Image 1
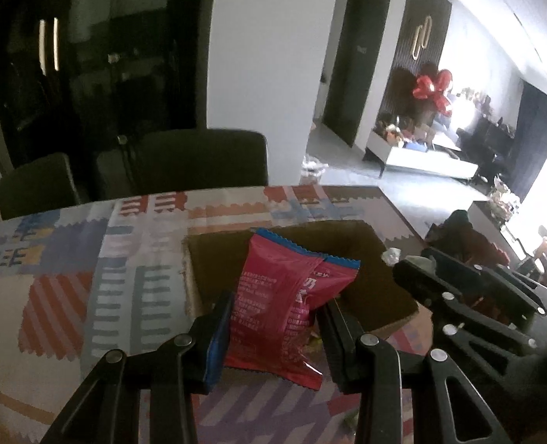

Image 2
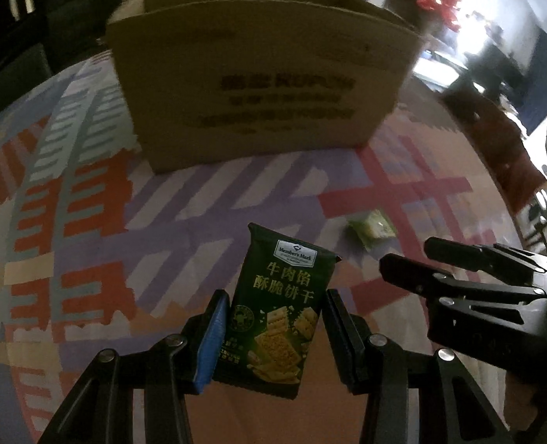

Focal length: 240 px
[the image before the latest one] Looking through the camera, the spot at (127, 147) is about 122 cm away.
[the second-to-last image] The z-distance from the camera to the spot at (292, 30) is 93 cm.
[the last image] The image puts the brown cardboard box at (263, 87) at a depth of 15 cm.
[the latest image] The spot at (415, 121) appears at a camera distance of 31 cm.
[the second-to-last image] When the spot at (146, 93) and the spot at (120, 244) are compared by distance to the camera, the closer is the spot at (120, 244).
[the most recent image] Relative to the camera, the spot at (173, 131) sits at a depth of 16 cm.
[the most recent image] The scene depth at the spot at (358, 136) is 23 cm.
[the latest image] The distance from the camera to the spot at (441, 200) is 24 cm.
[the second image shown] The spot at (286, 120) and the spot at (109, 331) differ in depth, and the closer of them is the spot at (109, 331).
